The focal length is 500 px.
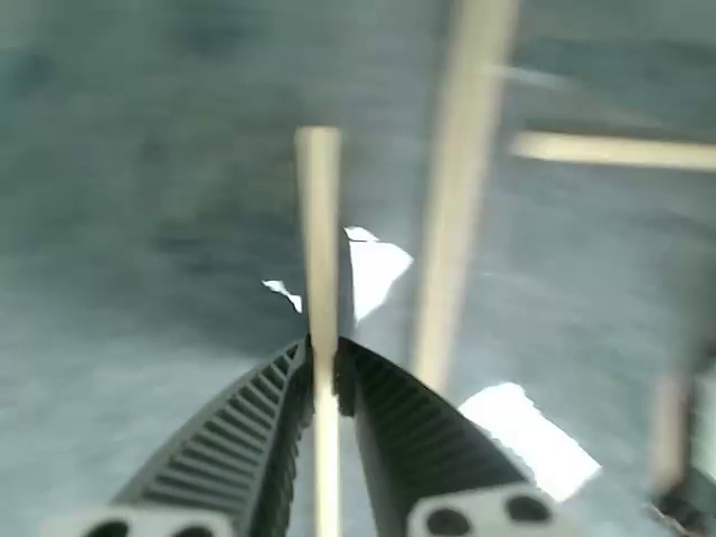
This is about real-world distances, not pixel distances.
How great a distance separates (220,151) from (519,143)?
0.224 ft

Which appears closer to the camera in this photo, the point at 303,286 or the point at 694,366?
the point at 303,286

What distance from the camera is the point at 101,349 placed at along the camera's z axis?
0.380 feet

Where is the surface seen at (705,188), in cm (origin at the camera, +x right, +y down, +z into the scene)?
(9.3, -2.1, 13.6)

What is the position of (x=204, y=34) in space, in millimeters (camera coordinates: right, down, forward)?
(-29, -44, 96)

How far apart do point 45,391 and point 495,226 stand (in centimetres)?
11.3

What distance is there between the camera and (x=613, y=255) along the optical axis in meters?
0.139

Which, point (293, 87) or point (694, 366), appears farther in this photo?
point (694, 366)

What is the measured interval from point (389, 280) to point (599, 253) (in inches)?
2.31

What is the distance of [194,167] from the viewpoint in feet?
0.346

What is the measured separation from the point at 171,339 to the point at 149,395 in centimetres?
1.6

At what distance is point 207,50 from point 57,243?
50 millimetres

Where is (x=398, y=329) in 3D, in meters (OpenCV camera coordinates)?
(0.011, 0.016, 0.134)

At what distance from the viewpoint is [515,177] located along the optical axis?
0.123 metres

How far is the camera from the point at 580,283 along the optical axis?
0.140 metres

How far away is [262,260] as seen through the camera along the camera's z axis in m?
0.117

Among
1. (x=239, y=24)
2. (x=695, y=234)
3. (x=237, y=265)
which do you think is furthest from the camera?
(x=695, y=234)

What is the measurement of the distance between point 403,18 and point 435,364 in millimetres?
88

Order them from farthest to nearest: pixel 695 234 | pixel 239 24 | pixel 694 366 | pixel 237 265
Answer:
pixel 694 366 → pixel 695 234 → pixel 237 265 → pixel 239 24

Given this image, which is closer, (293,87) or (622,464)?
(293,87)

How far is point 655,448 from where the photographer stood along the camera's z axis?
0.177 m

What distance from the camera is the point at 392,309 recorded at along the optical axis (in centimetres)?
13.0

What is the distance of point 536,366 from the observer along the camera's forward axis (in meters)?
0.150
